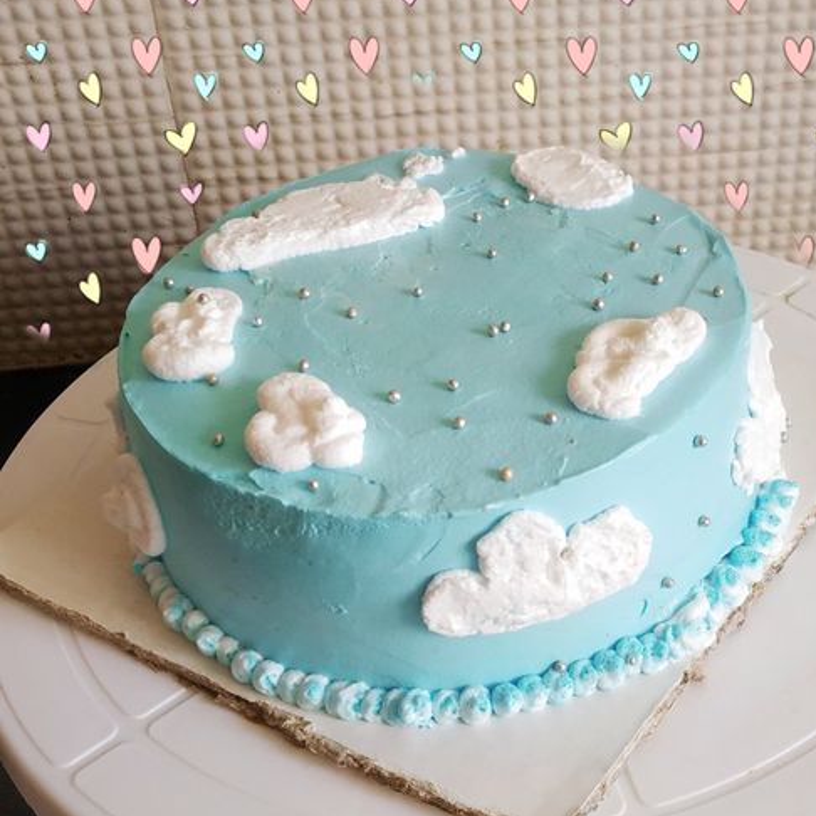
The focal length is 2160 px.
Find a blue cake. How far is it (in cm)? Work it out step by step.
Position in the image: (449, 435)
Endpoints: (121, 460), (781, 410)
Apparent size = sqrt((781 - 121)**2 + (460 - 410)**2) = 662 px
Physical size ~ 17.5 cm
Distance = focal length * physical size / apparent size = 2160 * 17.5 / 662 = 57.1 cm
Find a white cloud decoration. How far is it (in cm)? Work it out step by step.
Position in the image: (538, 573)
Endpoints: (422, 613), (650, 533)
Apparent size = sqrt((650 - 422)**2 + (613 - 533)**2) = 242 px
Physical size ~ 6.1 cm
Distance = focal length * physical size / apparent size = 2160 * 6.1 / 242 = 54.4 cm
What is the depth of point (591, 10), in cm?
76.5
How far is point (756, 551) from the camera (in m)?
0.60
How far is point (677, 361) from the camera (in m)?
0.57
